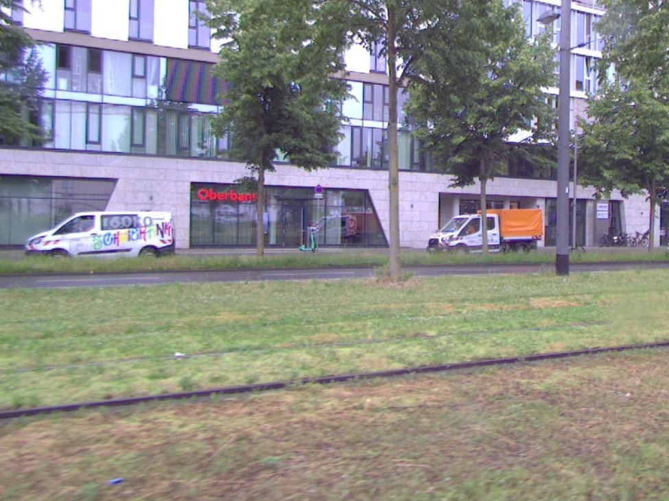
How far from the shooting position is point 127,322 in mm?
8788

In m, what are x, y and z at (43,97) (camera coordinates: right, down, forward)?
(-14.03, -7.32, 36.03)

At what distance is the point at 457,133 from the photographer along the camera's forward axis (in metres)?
27.1

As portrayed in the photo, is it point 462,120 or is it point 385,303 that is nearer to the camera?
point 385,303

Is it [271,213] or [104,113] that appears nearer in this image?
[104,113]

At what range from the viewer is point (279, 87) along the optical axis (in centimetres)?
2438

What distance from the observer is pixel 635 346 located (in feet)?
22.9

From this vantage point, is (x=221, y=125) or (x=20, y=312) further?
(x=221, y=125)

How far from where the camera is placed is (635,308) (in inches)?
373

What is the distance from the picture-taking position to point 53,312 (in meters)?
10.1

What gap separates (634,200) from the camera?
1937 inches

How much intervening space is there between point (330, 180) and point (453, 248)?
45.6 feet

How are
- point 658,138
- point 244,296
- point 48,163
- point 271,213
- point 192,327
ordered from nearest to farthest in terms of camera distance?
point 192,327, point 244,296, point 658,138, point 48,163, point 271,213

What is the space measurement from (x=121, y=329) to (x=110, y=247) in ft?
60.0

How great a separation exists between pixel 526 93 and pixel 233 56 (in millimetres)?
11306

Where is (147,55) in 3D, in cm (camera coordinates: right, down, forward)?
(-958, -990, 3735)

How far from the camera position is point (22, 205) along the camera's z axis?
3583 centimetres

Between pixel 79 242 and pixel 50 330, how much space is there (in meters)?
18.2

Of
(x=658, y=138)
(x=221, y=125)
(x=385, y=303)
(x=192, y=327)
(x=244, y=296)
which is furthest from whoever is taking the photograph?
(x=658, y=138)

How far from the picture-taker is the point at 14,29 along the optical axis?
75.6 ft

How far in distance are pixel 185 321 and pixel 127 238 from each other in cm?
1827

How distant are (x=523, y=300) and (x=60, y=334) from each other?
6.50m

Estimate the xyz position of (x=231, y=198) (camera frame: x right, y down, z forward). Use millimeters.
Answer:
(-5539, -2823, 39080)
